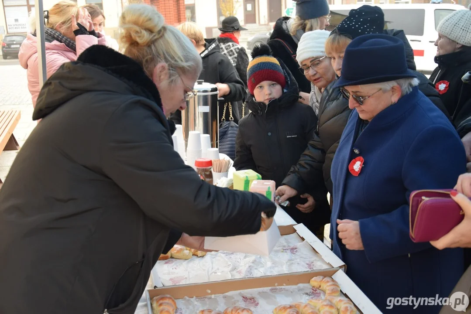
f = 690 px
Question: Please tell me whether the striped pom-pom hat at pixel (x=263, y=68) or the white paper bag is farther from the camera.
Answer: My answer is the striped pom-pom hat.

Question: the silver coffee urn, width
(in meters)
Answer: Best guess: 0.21 m.

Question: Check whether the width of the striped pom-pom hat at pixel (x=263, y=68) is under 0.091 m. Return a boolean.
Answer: False

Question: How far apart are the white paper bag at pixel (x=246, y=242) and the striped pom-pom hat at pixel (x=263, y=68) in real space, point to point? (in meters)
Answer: Around 1.49 m, point to point.

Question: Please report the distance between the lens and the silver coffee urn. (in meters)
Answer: Close to 4.04 m.

